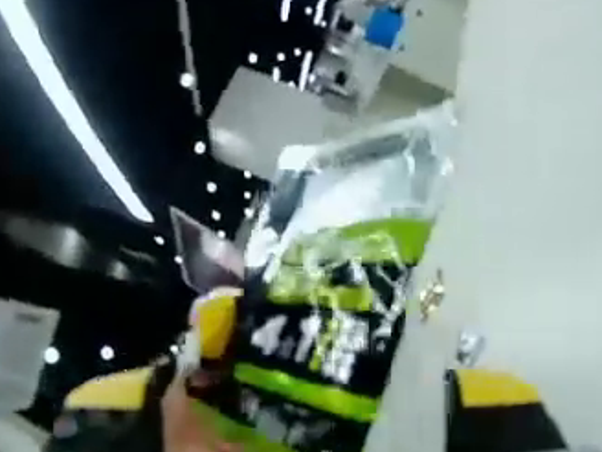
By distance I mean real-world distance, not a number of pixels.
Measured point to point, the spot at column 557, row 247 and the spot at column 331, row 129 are 172.6 in apart.
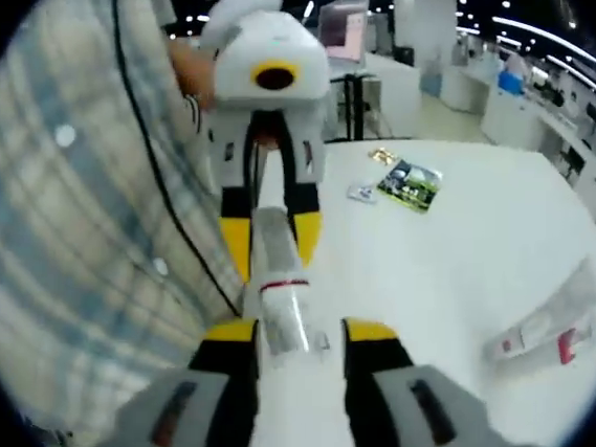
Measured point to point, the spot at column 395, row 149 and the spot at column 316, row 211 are 18.1 in apart.
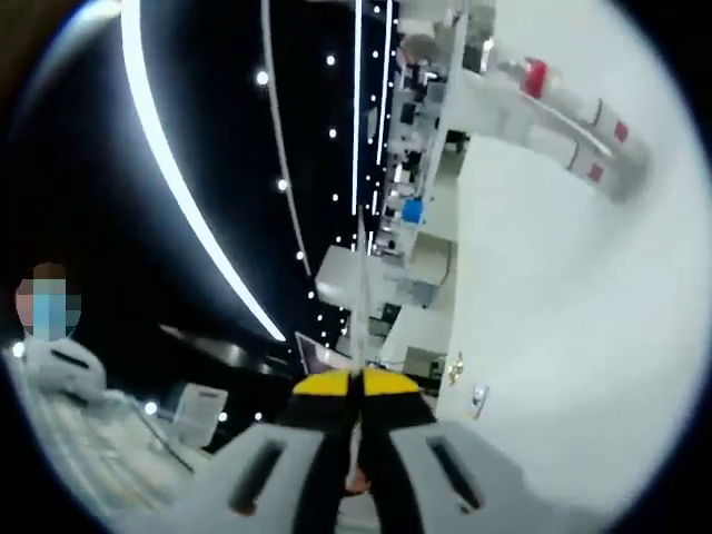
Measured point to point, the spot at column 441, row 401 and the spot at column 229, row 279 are 94.6 in apart.
